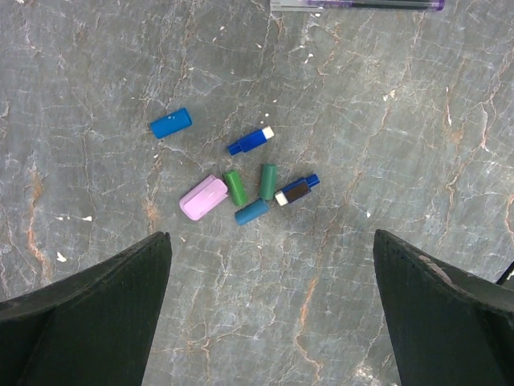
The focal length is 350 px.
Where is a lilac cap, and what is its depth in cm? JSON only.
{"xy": [206, 195], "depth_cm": 29.5}
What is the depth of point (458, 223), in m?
0.337
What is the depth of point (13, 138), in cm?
28.8
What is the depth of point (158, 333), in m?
0.345
